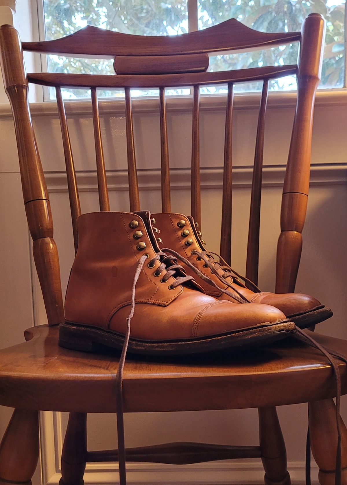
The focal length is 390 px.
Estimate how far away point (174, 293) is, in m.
0.447
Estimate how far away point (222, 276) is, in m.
0.570
